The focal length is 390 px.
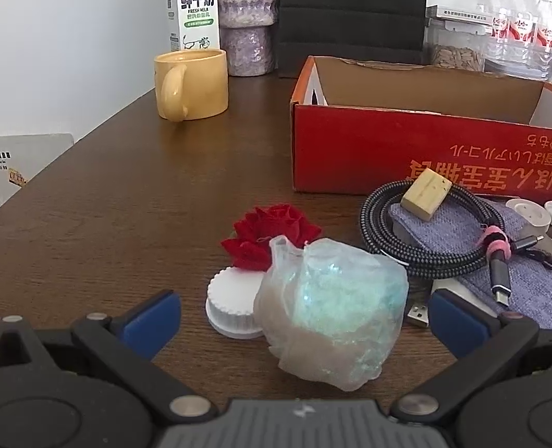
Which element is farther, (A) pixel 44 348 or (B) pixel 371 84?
(B) pixel 371 84

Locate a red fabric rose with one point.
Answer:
(271, 235)

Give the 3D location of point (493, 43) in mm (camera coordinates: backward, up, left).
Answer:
(-613, 349, -421)

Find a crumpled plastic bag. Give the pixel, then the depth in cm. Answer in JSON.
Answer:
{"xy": [334, 318], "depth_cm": 13.3}

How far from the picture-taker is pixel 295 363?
0.446ft

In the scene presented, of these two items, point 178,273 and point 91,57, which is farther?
point 91,57

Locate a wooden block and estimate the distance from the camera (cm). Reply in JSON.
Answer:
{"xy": [425, 193], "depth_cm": 23.3}

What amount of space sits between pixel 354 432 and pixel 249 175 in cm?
29.2

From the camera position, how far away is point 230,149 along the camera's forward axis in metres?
0.380

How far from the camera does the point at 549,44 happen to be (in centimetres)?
58.5

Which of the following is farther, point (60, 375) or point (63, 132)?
point (63, 132)

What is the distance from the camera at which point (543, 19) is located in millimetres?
573

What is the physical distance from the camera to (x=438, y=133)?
0.836 ft

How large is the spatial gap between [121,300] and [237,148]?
0.218m

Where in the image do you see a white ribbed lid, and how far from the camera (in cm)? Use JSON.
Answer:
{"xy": [232, 310], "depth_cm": 18.2}

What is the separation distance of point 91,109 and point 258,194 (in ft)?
2.461

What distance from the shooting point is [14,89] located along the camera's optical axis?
0.845 metres

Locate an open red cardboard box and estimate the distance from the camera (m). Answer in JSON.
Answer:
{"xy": [438, 146], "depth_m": 0.261}

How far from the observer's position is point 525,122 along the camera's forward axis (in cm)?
44.3

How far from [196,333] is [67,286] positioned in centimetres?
9.5

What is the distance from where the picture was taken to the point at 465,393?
6.2 centimetres

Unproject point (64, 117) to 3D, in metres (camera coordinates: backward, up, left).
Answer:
(-0.875, 0.263, 0.551)

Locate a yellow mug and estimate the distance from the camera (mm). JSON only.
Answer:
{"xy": [191, 91], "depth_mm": 440}
